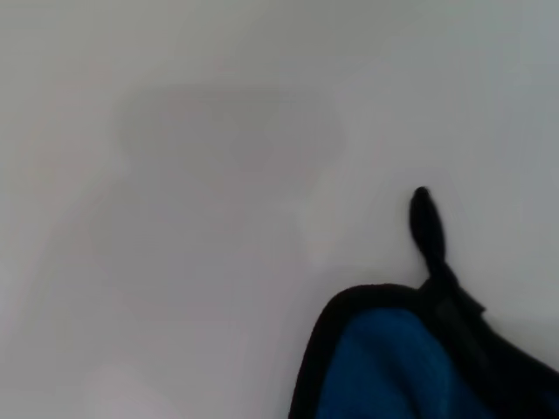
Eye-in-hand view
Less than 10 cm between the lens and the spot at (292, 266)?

No

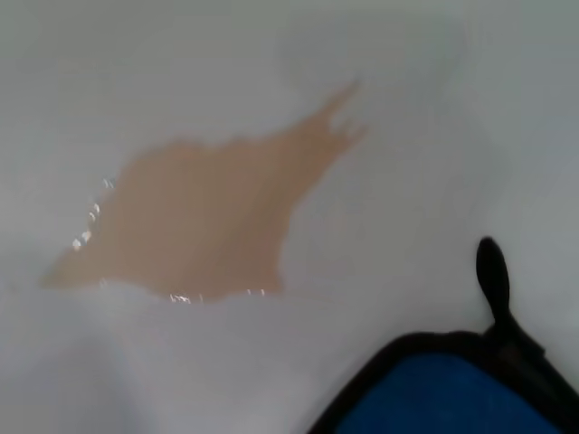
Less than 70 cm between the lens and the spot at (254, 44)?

Yes

